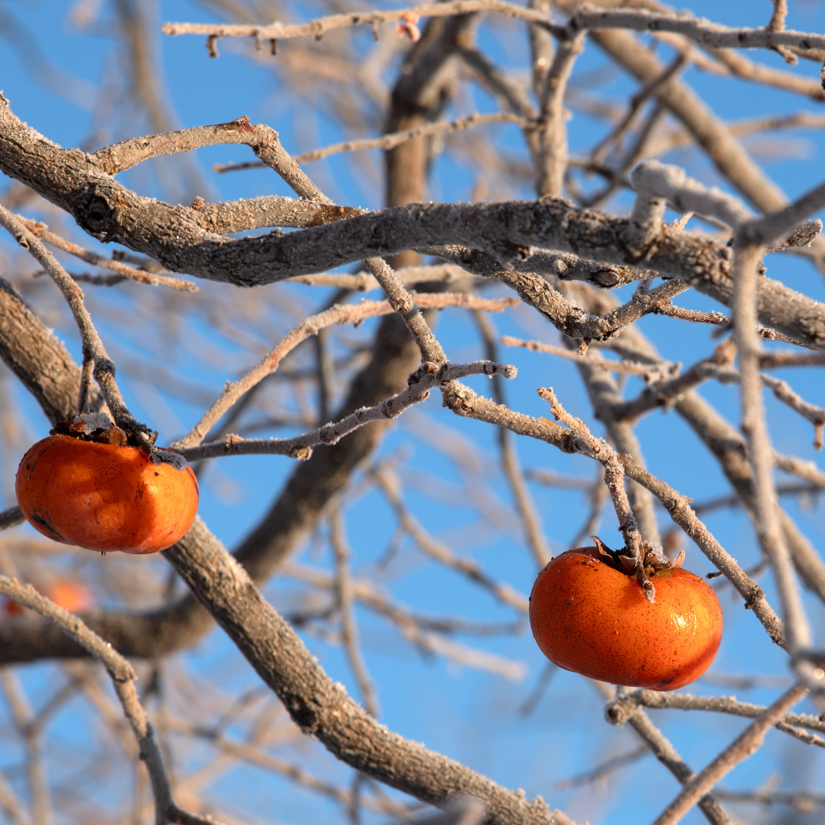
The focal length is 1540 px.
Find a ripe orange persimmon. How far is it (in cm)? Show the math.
Position in the image: (624, 620)
Edge pixels: (530, 596), (720, 642)
Span in the image = √((720 − 530)² + (642 − 596)²) = 195 px
True span ≈ 6.4 cm
Depth = focal length × true span ÷ span in the image = 1540 × 6.4 ÷ 195 = 50.5 cm
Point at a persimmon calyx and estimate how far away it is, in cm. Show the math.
Position in the image: (118, 436)
Edge pixels: (62, 422), (186, 459)
Span in the image = √((186 − 62)² + (459 − 422)²) = 129 px
True span ≈ 4.4 cm
Depth = focal length × true span ÷ span in the image = 1540 × 4.4 ÷ 129 = 52.5 cm
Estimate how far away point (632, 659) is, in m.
0.503
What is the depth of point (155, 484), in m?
0.512
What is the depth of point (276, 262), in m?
0.469
